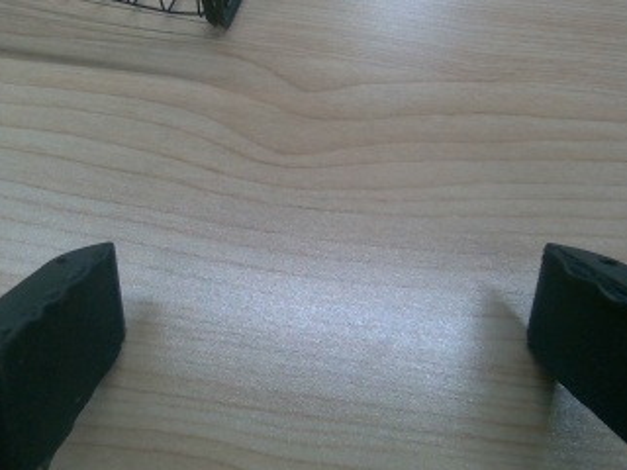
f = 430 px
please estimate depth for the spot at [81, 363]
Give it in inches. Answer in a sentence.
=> From where the picture was taken, the spot at [81, 363] is about 2.7 in away.
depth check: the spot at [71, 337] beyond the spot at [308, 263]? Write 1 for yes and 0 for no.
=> 0
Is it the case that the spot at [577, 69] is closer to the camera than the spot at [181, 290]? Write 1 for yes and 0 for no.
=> 0
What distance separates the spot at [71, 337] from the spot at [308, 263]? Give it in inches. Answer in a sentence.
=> The actual distance between the spot at [71, 337] and the spot at [308, 263] is close to 2.3 in.
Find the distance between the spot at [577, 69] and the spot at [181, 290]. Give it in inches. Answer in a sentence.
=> Between the spot at [577, 69] and the spot at [181, 290], the distance is 5.5 in.
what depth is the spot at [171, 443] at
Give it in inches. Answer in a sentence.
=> Along the camera's viewing axis, the spot at [171, 443] is 3.5 in out.
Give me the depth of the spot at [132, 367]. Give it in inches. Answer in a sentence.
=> From the lens, the spot at [132, 367] is about 3.7 in away.
